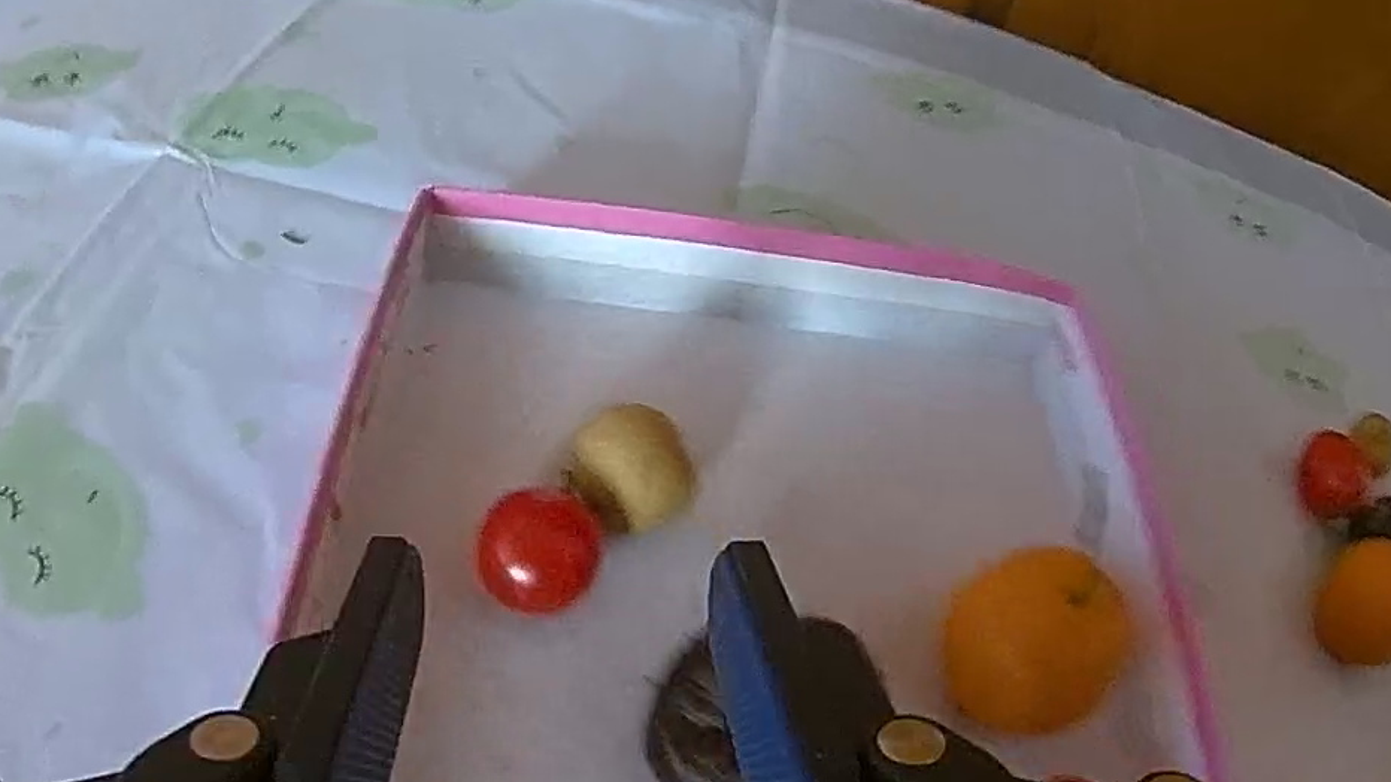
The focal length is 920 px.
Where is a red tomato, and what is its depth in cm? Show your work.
Location: (541, 551)
Edge pixels: (517, 613), (558, 488)
Size in pixels = sqrt((558 - 517)^2 + (613 - 488)^2) = 132 px
Real size ≈ 2.6 cm
Distance from the camera = focal length * real size / size in pixels = 920 * 2.6 / 132 = 18.1 cm
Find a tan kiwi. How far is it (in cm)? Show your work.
Location: (638, 466)
Edge pixels: (589, 419), (674, 517)
Size in pixels = sqrt((674 - 589)^2 + (517 - 419)^2) = 130 px
Real size ≈ 2.7 cm
Distance from the camera = focal length * real size / size in pixels = 920 * 2.7 / 130 = 19.1 cm
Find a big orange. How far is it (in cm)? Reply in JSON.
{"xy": [1033, 640], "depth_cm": 15.6}
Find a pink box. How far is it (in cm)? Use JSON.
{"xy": [749, 236], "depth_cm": 23.6}
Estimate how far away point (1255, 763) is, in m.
0.166
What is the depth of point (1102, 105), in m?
0.377
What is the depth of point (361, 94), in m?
0.310
